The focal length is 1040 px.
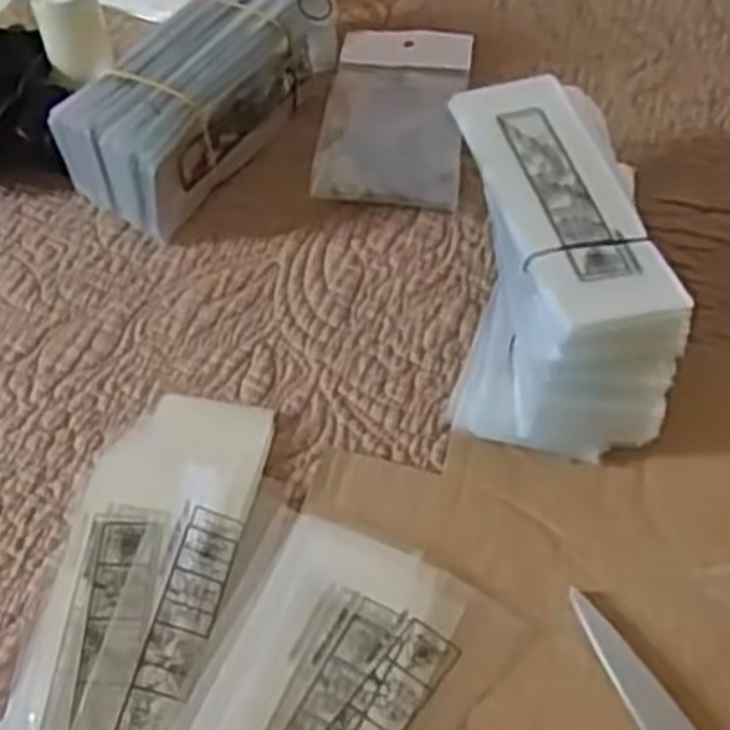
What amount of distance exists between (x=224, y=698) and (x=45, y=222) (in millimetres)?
261

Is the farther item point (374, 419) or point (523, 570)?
point (374, 419)

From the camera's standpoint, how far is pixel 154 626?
35.3cm

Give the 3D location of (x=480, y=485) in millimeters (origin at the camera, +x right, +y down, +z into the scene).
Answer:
(43, 45, 398)

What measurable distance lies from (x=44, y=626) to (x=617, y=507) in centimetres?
21.0

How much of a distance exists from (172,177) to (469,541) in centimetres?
21.2

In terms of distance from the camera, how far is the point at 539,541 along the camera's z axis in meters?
0.382

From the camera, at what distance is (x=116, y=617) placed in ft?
1.157

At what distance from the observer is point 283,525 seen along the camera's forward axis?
38.7cm

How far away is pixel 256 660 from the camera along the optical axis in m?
0.350

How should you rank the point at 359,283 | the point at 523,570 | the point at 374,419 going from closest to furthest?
the point at 523,570
the point at 374,419
the point at 359,283

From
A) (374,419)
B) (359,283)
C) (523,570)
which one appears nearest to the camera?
(523,570)

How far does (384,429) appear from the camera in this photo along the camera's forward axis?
0.418 meters

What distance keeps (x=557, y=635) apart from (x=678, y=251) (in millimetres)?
198

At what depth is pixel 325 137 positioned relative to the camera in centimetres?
51.3

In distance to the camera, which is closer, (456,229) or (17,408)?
(17,408)

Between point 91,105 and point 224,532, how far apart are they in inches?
8.48

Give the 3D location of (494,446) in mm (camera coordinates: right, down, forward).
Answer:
(50, 31, 409)

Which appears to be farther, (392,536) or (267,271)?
(267,271)

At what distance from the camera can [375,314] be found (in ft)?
1.494

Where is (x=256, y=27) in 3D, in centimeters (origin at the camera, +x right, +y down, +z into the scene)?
(-5.3, -16.6, 50.2)

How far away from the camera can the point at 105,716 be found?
0.335 metres
